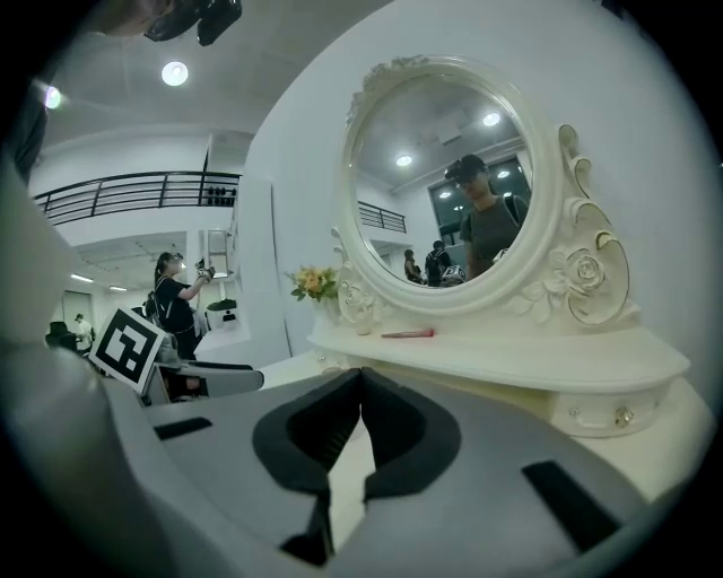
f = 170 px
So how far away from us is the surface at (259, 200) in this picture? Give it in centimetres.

103.4 centimetres.

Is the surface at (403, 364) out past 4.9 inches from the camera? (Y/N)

Y

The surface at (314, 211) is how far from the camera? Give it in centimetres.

Approximately 66.8 centimetres.

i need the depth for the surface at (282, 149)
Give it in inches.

Around 35.9 inches.

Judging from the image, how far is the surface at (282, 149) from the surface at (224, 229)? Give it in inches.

The distance is about 87.5 inches.

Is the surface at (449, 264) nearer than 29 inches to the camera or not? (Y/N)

Y

